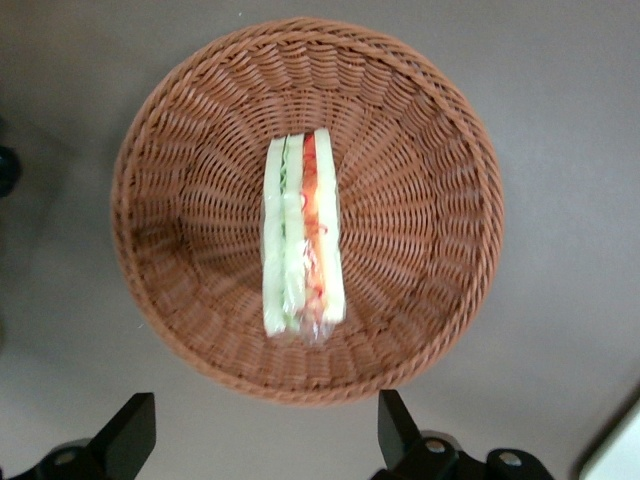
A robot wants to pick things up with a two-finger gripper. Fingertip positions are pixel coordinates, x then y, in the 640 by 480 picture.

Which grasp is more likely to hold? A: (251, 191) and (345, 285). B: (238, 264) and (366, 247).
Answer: B

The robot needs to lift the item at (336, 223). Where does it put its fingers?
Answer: [[244, 230], [355, 224]]

